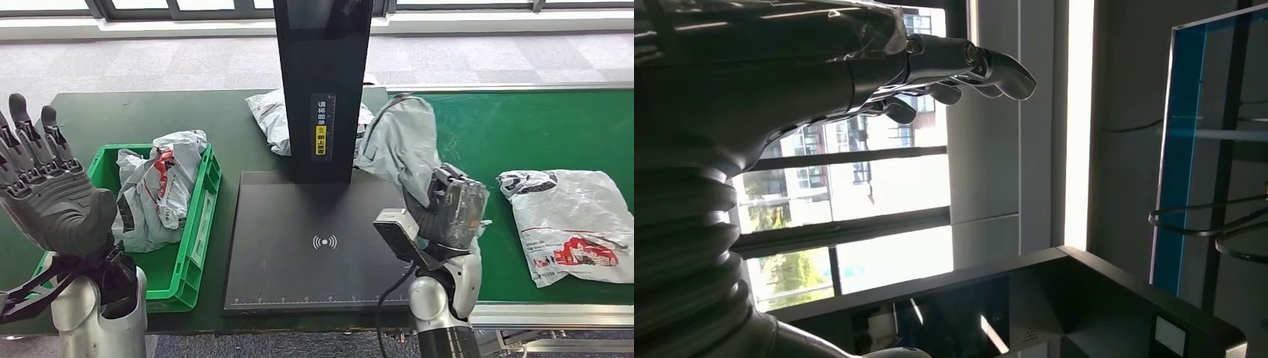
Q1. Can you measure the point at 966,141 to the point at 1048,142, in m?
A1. It's about 0.55 m.

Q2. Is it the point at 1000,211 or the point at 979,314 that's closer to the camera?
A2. The point at 979,314 is in front.

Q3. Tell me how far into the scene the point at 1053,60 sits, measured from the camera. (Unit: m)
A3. Estimated at 2.04 m.

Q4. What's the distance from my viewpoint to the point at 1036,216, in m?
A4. Around 2.20 m.

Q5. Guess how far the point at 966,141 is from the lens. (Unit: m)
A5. The point at 966,141 sits about 2.09 m away.

